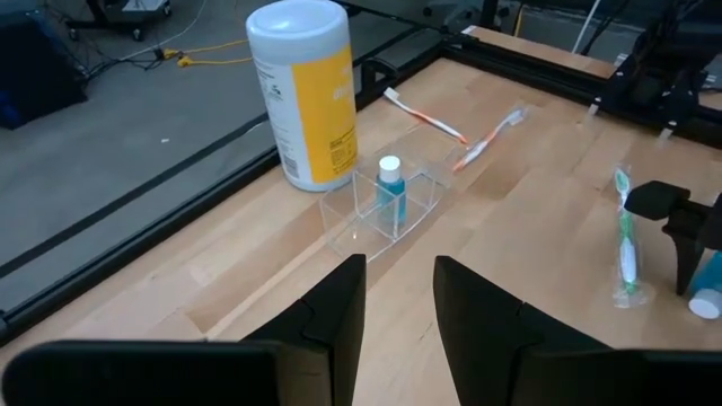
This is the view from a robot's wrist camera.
Prompt: Would you say the white cap at pixel <705, 303> is to the right of my fingertips?
Response: Yes.

Prompt: Compared with the white cap at pixel <705, 303>, which side is the small blue bottle at pixel <392, 185> on in the image, left or right?
Response: left

Prompt: To get the small blue bottle at pixel <392, 185> to the white cap at pixel <705, 303>, which way does it have to go in the frame: down or up?
Response: down

